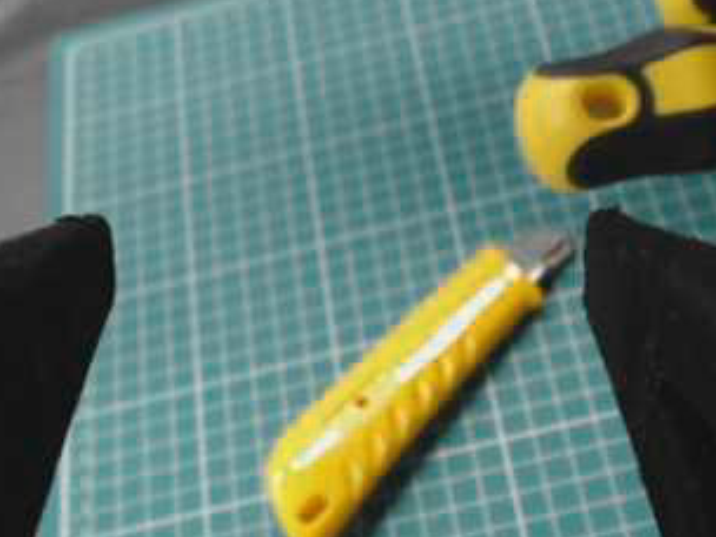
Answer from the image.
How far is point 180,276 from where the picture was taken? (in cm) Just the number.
55.0
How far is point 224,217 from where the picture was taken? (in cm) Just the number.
56.3
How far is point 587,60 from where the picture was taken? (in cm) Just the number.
31.1
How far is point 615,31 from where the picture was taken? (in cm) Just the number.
57.1
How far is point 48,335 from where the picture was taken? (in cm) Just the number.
14.0
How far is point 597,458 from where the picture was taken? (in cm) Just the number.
46.4
